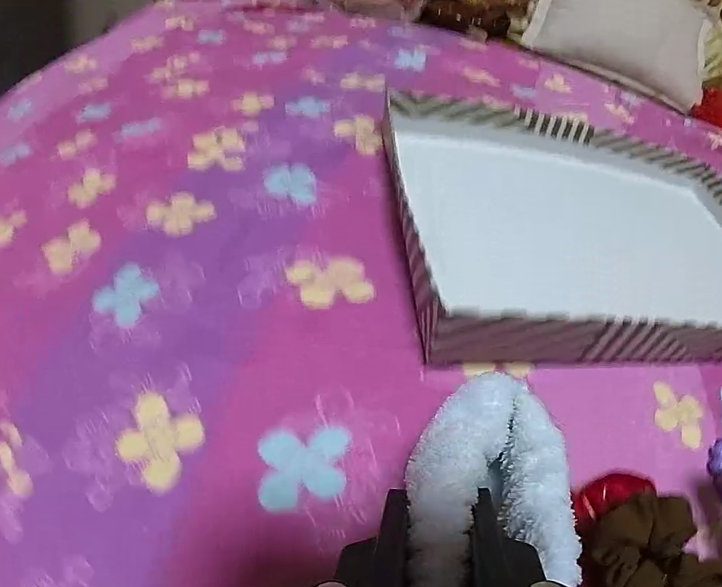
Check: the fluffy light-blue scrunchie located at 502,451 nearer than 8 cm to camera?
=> no
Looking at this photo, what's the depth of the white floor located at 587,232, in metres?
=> The distance between the lens and the white floor located at 587,232 is 0.301 m.
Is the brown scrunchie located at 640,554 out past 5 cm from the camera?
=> yes
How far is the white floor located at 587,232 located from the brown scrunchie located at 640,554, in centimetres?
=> Taking depth into account, the white floor located at 587,232 and the brown scrunchie located at 640,554 are 23.3 cm apart.
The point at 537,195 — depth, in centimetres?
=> The range from the camera to the point at 537,195 is 32.3 cm.
